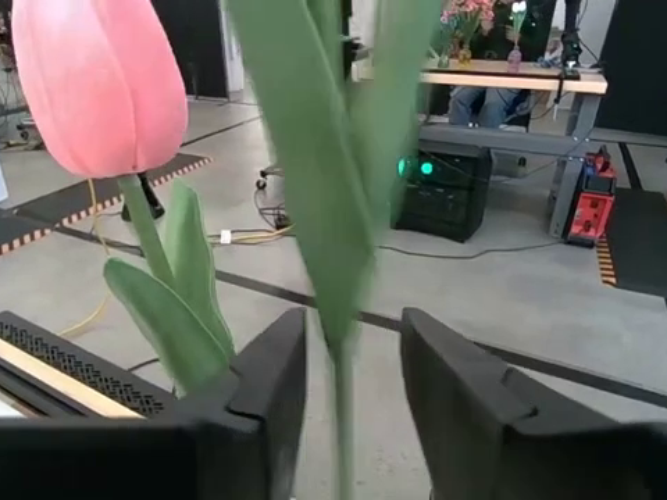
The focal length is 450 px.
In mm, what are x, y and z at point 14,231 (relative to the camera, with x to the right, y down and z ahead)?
(-1930, -113, 2623)

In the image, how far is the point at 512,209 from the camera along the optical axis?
296.2 cm

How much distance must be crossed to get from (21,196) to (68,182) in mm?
350

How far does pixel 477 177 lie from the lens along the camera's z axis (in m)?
2.426

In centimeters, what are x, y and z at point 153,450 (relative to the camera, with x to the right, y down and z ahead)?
(-1.5, 1.6, 3.6)

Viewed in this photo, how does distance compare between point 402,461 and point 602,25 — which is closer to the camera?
point 402,461

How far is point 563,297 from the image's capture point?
6.845 feet

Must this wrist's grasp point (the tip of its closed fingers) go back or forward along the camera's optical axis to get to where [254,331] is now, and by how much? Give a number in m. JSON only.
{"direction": "forward", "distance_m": 1.736}

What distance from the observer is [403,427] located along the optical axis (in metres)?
1.418

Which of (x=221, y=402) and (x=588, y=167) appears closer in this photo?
(x=221, y=402)

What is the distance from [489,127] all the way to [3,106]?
178.20 inches

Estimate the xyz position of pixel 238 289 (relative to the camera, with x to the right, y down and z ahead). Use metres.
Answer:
(-0.451, 0.188, 2.115)

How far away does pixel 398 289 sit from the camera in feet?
6.962

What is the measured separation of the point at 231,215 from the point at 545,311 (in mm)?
1842

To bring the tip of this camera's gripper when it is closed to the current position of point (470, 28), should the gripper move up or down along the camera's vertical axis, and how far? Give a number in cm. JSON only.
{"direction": "up", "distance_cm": 124.7}

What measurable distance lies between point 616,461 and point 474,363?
0.033 m

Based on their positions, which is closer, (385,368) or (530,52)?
(385,368)

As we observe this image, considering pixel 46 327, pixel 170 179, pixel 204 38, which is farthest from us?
pixel 204 38

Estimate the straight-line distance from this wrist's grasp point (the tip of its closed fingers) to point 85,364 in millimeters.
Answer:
874

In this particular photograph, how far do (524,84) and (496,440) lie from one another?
250.1cm

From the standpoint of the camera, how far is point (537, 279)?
221.6 centimetres

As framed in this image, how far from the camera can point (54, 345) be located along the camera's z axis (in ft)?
2.849

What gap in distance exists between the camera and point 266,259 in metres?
2.362

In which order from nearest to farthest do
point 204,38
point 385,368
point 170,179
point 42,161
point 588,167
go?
point 385,368
point 588,167
point 170,179
point 42,161
point 204,38

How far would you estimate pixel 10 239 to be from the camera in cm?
253.2

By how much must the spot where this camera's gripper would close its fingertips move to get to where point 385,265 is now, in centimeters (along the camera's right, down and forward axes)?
(25.7, 6.3, 220.8)

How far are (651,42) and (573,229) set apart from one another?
300.3cm
